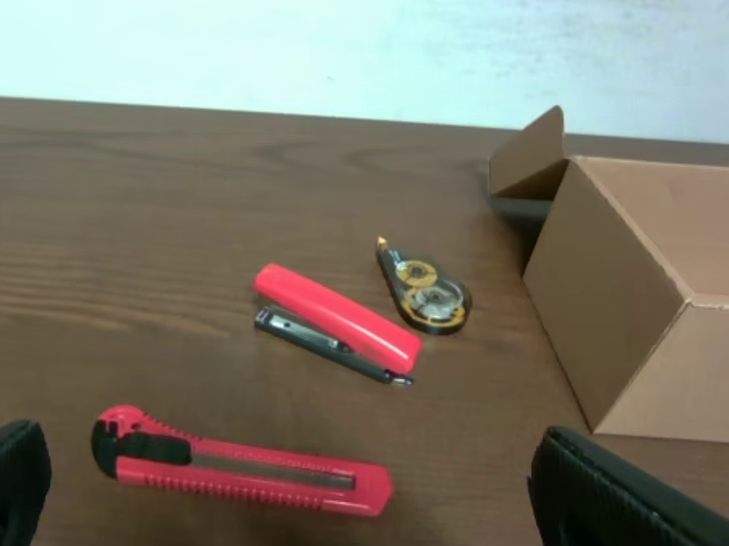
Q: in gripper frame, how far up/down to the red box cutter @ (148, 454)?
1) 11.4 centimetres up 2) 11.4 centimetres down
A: 2) 11.4 centimetres down
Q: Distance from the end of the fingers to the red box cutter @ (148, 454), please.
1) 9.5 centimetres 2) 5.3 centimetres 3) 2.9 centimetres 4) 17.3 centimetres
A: 4) 17.3 centimetres
